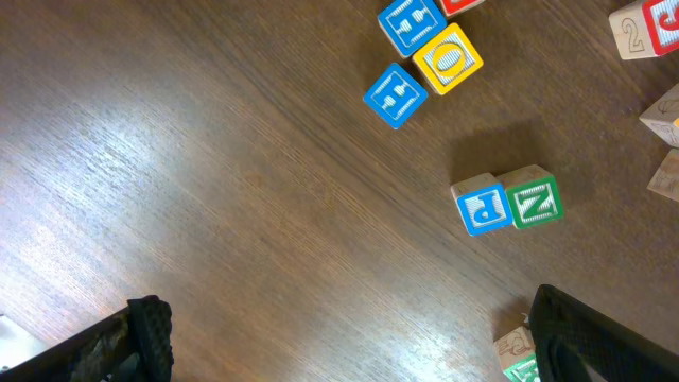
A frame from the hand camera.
Question: From the camera's view, the yellow cube located at (447, 58) is on which side of the plain wooden cube located at (659, 117): right or left?
Answer: left

Question: Suppose someone exchanges the positions of the blue-faced wooden letter cube located at (395, 97) and the green-faced wooden cube located at (528, 184); where would the blue-faced wooden letter cube located at (395, 97) sit relative to the green-faced wooden cube located at (528, 184) in the photo, right or left?
Answer: right

Question: If x were measured leftward from the right edge, which of the plain wooden cube located at (659, 117) and the image centre would have the higher x, the centre or the object?
Answer: the centre

Question: To slide the blue-faced wooden letter cube located at (395, 97) toward the green-faced wooden cube located at (528, 184), which way do I push it, right or left, from the camera's view?
Answer: right

